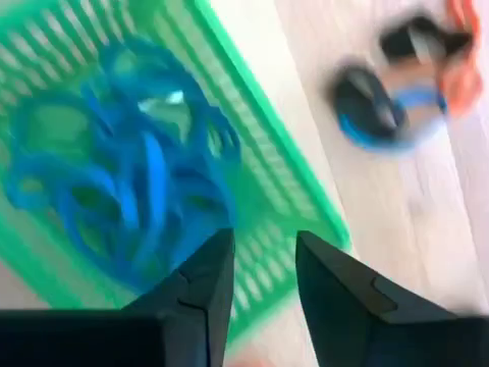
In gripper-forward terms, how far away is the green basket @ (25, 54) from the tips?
Approx. 2.6 in.
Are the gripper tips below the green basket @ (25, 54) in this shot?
Yes.
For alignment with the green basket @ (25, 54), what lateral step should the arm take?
4.2 in to the left, more or less.
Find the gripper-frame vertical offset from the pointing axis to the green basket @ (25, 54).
I'd say 2.3 in up.
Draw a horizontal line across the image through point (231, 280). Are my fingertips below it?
No.
